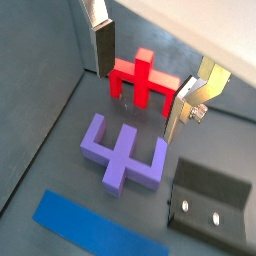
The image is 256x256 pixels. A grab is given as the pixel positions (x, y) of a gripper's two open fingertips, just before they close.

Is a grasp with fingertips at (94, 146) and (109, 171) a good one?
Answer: No

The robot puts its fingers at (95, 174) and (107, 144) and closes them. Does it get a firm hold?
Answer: Yes

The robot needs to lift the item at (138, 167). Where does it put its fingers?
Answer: [[98, 199], [112, 145]]

